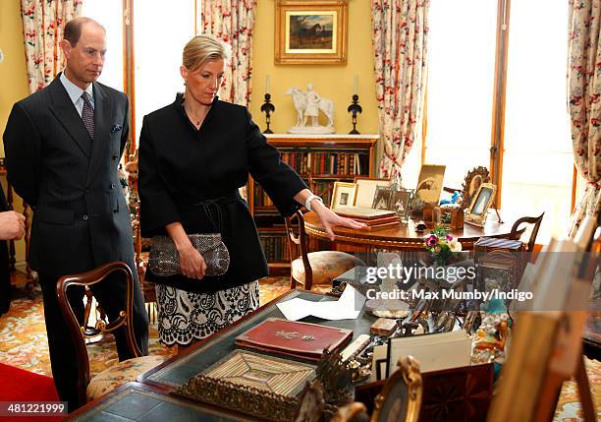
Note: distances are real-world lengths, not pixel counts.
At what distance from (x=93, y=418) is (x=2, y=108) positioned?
517cm

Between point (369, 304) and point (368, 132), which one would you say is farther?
point (368, 132)

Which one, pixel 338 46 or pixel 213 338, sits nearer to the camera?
pixel 213 338

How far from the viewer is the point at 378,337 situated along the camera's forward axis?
6.24 feet

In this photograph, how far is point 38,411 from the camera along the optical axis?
3049 mm

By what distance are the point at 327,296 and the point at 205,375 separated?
3.08 ft

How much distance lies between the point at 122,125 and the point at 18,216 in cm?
115

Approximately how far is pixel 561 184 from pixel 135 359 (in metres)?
5.12

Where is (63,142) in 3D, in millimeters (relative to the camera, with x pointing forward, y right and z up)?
(2783, -1088, 315)

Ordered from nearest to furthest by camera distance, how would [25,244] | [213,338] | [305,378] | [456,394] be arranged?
[456,394] → [305,378] → [213,338] → [25,244]

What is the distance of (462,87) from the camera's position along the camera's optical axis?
637cm

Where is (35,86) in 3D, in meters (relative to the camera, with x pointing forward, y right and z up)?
(5.86, -2.56, 1.20)

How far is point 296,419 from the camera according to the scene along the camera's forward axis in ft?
3.31

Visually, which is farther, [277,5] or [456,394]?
[277,5]

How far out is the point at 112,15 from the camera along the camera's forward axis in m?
6.36

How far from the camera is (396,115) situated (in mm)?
6258

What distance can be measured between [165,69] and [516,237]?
14.1 ft

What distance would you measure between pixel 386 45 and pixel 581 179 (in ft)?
7.61

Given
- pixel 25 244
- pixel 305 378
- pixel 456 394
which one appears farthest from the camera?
pixel 25 244

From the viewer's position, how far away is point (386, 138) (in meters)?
6.28

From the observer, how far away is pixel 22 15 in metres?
5.81

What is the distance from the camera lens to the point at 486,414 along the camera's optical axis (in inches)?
51.0

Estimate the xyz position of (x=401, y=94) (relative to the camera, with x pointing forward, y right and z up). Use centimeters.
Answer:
(618, 103, 118)
